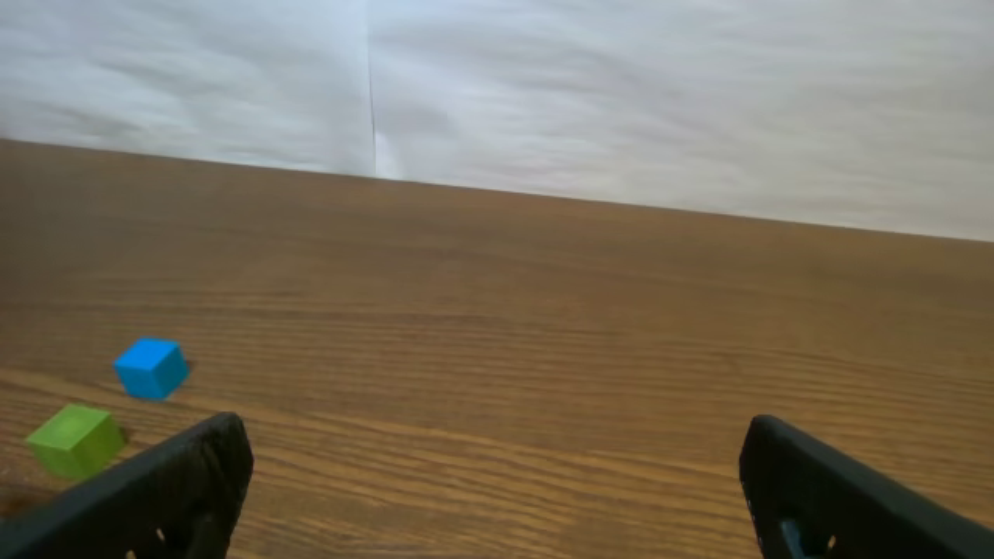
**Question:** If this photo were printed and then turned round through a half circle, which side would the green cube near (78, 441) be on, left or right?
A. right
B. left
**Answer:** A

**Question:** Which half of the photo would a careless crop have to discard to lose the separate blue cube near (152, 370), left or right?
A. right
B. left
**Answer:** B

